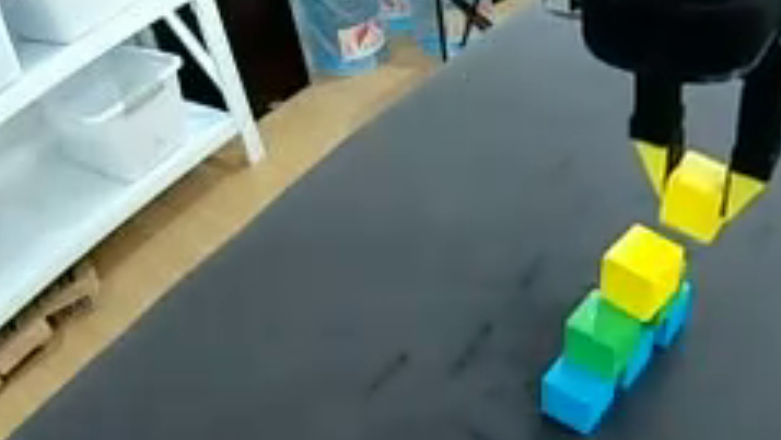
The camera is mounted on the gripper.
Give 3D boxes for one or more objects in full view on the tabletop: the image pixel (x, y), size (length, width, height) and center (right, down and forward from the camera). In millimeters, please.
blue cube: [575, 398], [36, 21, 30], [97, 96, 345] mm

